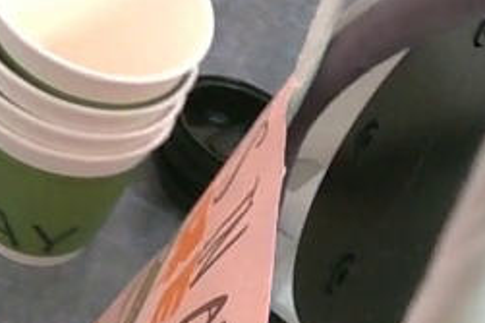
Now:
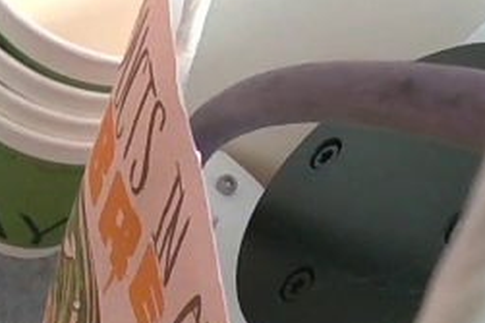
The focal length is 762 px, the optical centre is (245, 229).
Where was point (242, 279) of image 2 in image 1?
moved
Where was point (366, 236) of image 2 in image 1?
moved
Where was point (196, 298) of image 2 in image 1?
moved
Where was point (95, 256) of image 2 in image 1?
moved
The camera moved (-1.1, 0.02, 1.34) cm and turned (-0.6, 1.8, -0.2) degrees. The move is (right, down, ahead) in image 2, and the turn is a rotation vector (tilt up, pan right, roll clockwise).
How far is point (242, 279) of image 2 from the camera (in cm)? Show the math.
Same point in image 1: it moved, so can't triangulate
Estimated depth: about 13.3 cm
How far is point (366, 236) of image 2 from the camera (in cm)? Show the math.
Same point in image 1: it moved, so can't triangulate
Estimated depth: about 11.4 cm
